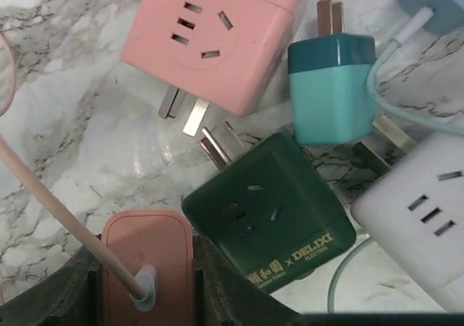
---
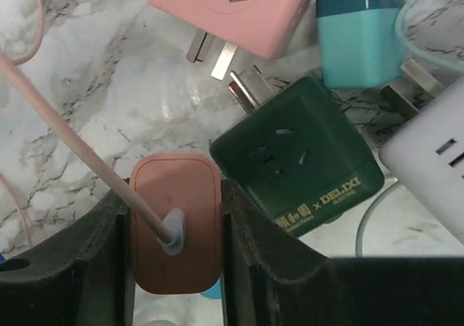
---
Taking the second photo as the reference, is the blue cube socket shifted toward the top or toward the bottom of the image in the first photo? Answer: toward the bottom
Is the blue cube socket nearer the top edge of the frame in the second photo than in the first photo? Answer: yes
